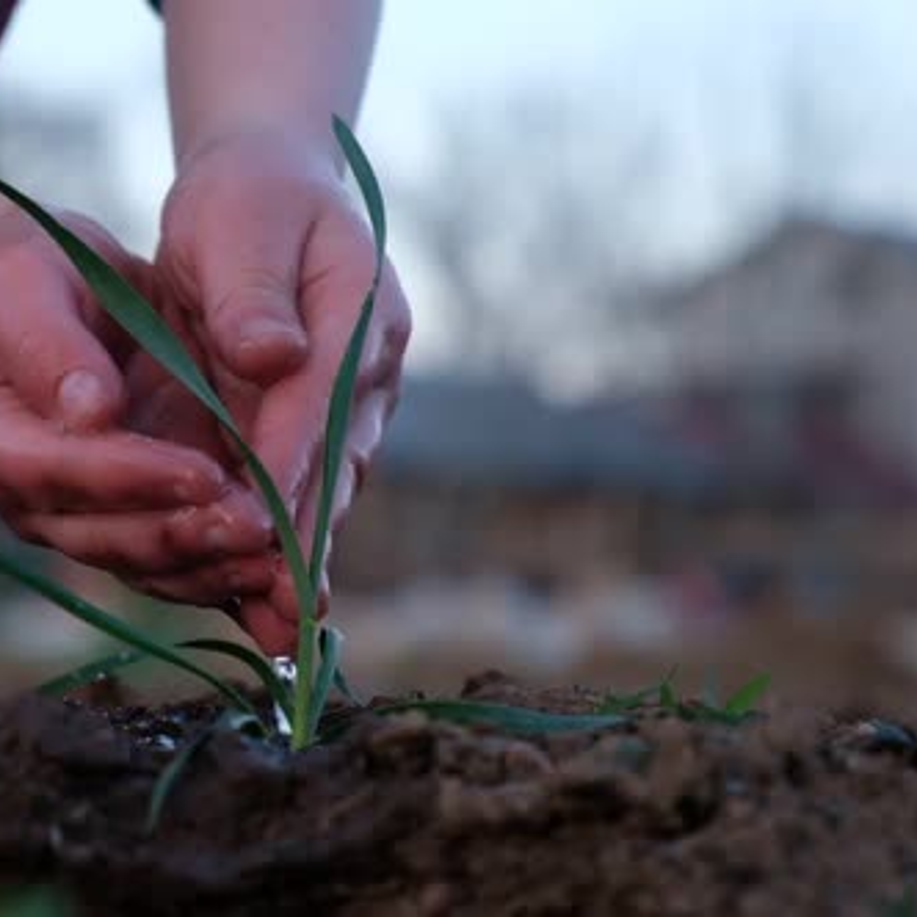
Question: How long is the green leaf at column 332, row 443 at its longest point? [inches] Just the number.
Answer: 7.3

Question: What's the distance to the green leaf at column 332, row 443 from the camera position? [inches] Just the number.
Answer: 32.0

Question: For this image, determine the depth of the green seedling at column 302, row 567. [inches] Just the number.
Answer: 31.3

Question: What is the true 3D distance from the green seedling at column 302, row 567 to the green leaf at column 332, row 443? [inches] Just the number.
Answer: 1.7

